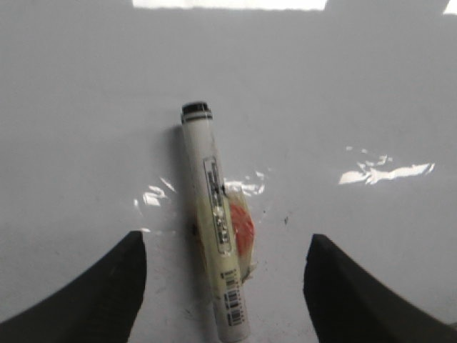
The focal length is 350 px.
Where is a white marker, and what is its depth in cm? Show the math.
Location: (211, 201)
Opposite edges: (198, 225), (230, 219)
Size in pixels = √((230 - 198)² + (225 - 219)²) = 33 px
True size ≈ 1.6 cm
Distance from the camera = focal length × true size / size in pixels = 350 × 1.6 / 33 = 17.0 cm
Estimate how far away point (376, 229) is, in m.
0.217
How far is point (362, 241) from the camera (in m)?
0.214
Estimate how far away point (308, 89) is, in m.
0.210
